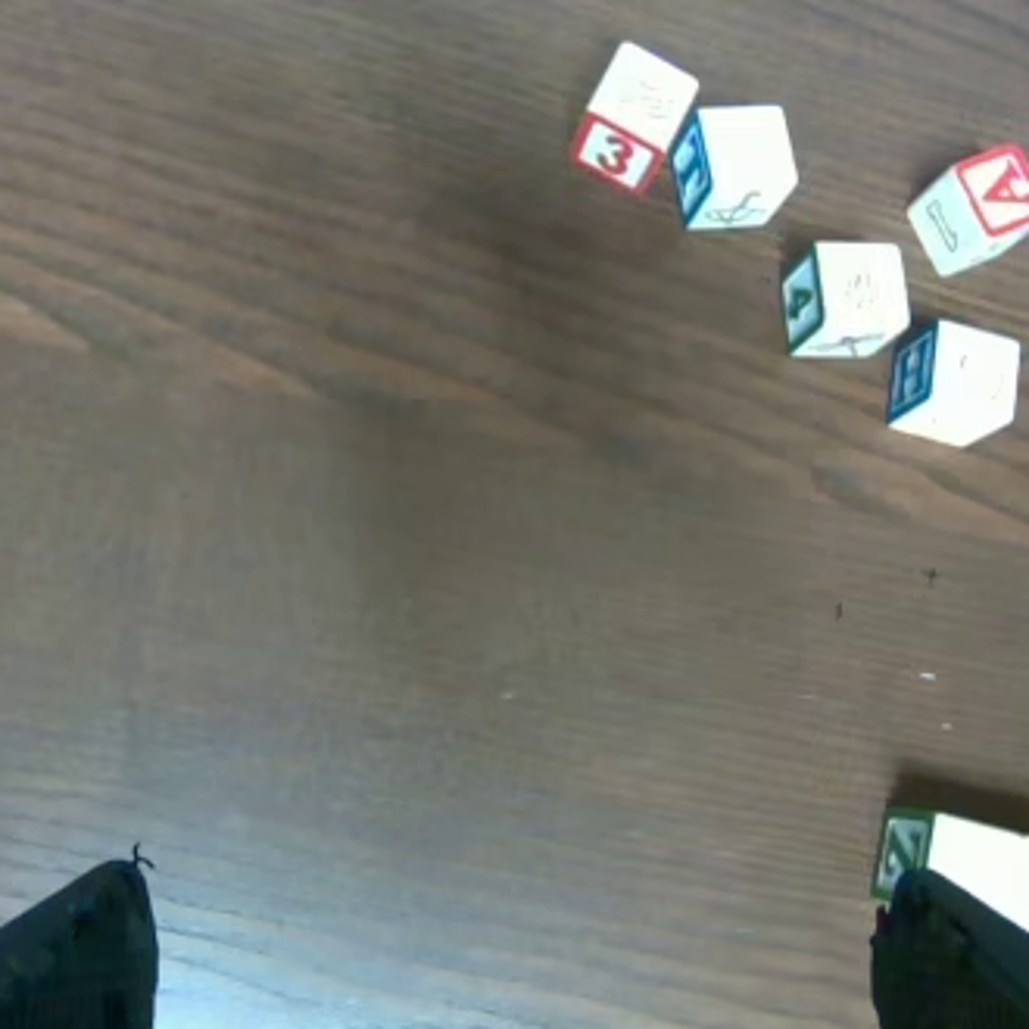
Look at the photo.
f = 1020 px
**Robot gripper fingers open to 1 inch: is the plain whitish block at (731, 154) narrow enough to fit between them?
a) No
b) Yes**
a)

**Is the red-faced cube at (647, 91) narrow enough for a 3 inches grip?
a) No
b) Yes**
b)

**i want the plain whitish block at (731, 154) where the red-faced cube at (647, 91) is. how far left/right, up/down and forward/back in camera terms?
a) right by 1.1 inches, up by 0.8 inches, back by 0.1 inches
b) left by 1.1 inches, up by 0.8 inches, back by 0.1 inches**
b)

